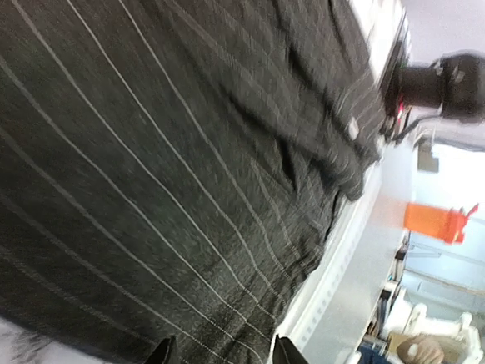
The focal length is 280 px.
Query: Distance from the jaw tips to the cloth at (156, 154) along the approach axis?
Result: 0.017m
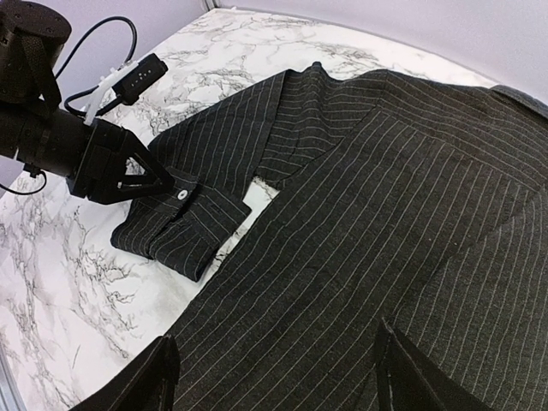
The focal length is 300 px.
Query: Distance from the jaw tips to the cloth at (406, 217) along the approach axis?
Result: 0.137m
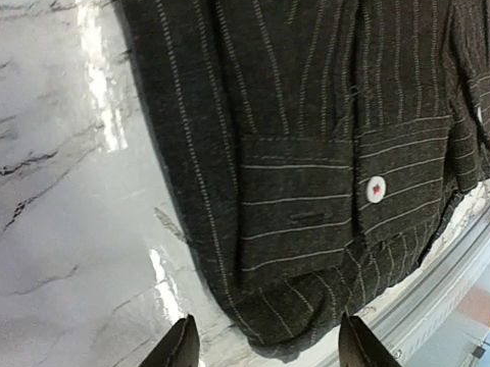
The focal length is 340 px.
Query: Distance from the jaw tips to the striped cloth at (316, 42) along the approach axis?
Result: 0.048m
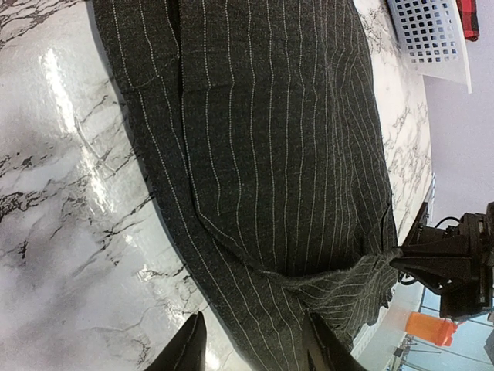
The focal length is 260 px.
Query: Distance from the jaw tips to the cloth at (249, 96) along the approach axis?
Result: 0.071m
